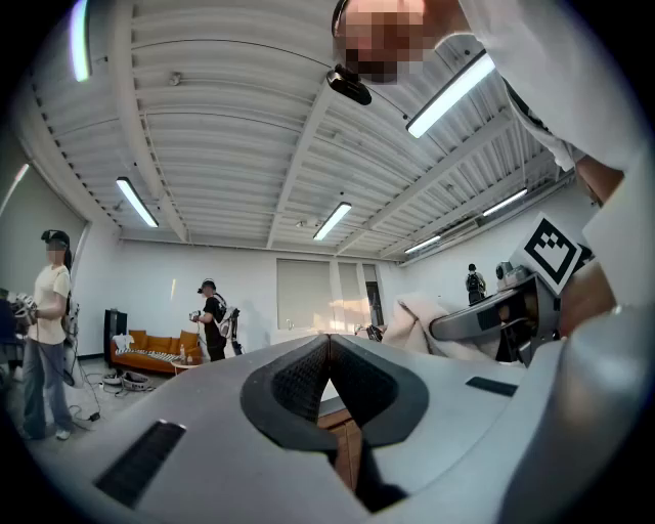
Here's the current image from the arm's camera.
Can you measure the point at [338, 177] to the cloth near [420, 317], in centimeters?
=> I get 241.3 centimeters.
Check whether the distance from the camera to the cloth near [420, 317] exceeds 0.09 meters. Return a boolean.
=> True
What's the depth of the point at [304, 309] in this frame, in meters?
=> Maybe 3.872 meters.
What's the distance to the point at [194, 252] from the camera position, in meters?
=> I'd estimate 2.972 meters.
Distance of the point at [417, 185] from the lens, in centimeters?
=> The point at [417, 185] sits about 230.9 centimeters away.
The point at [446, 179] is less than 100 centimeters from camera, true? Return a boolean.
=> False
